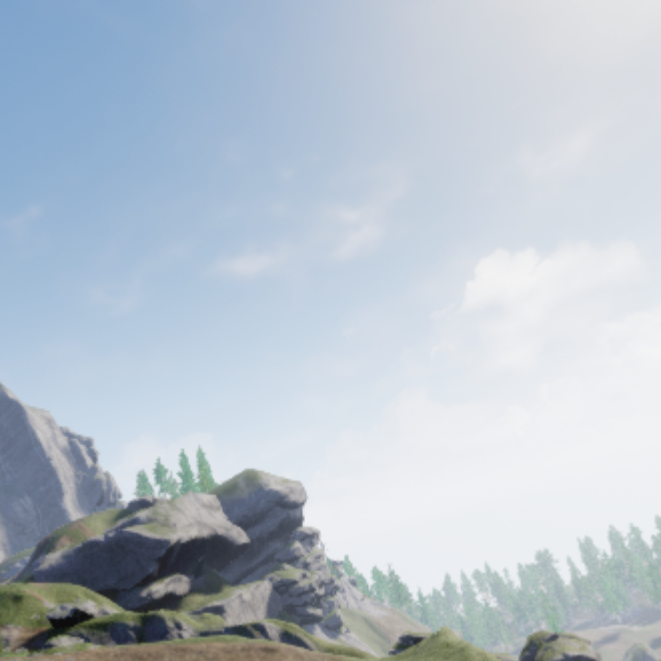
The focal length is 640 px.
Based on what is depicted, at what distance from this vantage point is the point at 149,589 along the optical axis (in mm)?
67023

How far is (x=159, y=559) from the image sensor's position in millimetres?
69070

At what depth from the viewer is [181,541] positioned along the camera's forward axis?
239 ft

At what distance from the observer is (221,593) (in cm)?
7848

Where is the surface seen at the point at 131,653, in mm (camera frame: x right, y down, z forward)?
(-12939, 20303, 39918)

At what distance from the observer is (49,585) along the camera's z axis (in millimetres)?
61022

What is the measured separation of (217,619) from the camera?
64.8 metres

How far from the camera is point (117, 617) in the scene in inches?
1997

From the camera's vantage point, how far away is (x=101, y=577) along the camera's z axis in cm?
6742

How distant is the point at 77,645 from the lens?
41619mm

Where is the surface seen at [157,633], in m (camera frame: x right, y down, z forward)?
(-13.92, 23.44, 49.32)
